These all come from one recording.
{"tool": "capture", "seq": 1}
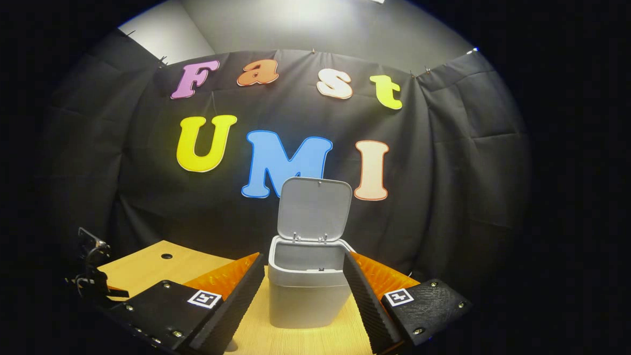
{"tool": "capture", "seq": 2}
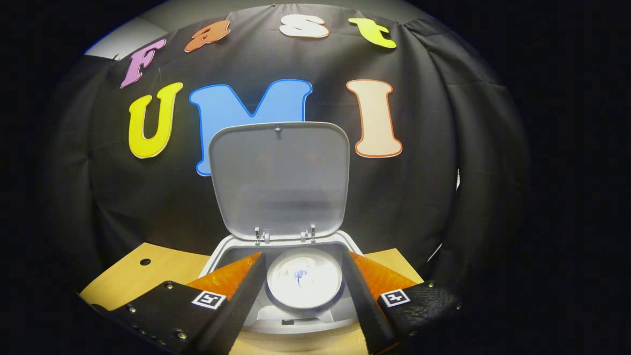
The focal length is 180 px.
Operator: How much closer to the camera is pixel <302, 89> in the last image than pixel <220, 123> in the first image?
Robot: 21.2 cm
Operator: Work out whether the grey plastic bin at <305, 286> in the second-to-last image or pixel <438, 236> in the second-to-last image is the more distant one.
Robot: pixel <438, 236> in the second-to-last image
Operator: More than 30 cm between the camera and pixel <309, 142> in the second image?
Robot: no
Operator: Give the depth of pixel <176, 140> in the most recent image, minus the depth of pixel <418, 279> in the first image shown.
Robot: -23.7 cm
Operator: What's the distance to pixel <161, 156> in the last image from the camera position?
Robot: about 38.8 cm
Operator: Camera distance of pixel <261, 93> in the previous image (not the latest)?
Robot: about 67.6 cm
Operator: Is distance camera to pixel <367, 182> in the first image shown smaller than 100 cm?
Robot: yes
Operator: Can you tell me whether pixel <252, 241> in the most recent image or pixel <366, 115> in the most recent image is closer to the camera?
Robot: pixel <252, 241> in the most recent image
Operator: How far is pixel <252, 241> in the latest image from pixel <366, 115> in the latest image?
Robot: about 46.7 cm
